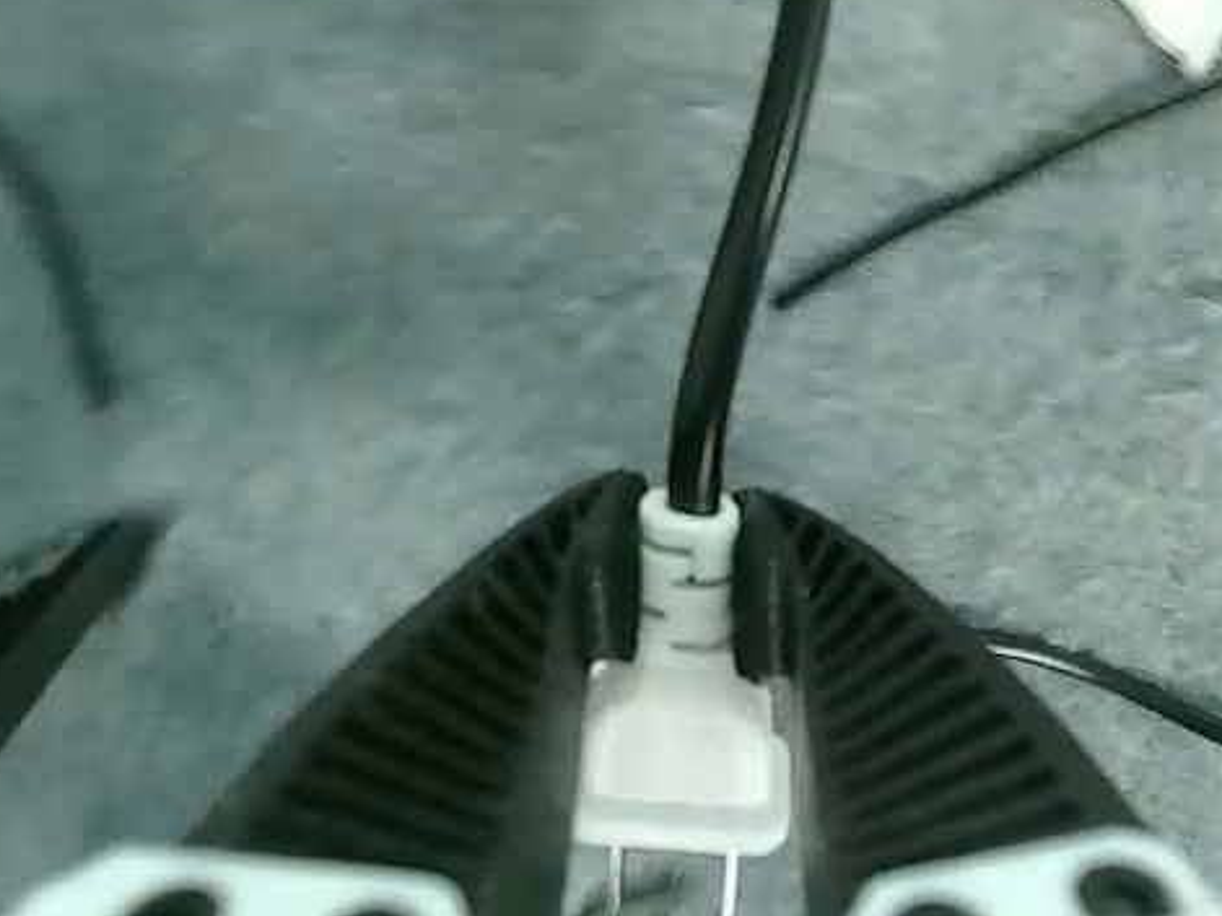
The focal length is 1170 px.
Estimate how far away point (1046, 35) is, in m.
0.262
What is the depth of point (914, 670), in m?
0.098
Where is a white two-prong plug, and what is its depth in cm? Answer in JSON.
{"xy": [686, 774], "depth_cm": 11.9}
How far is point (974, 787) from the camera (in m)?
0.085
